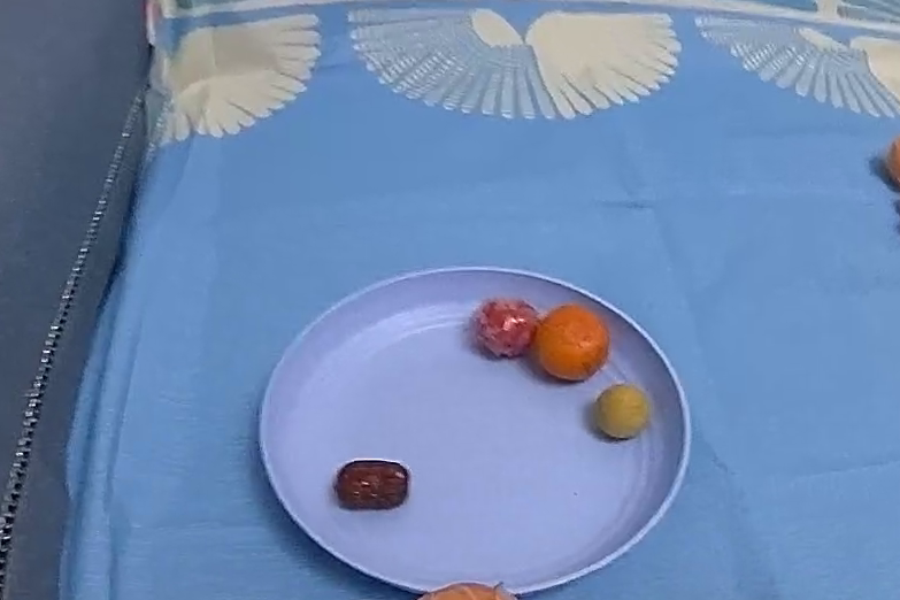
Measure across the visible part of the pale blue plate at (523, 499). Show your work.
Real span ≈ 20.0 cm
Opposite edges: (260, 428), (688, 433)
Apparent span = √((688 - 260)² + (433 - 428)²) = 428 px
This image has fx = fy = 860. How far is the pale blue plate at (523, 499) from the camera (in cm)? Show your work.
Depth = focal length · real span / apparent span = 860 · 20.0 / 428 = 40.2 cm
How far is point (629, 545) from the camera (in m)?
0.352
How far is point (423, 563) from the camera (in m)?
0.364
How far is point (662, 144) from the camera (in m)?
0.578
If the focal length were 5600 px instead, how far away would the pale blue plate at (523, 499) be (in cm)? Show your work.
Depth = focal length · real span / apparent span = 5600 · 20.0 / 428 = 261.7 cm
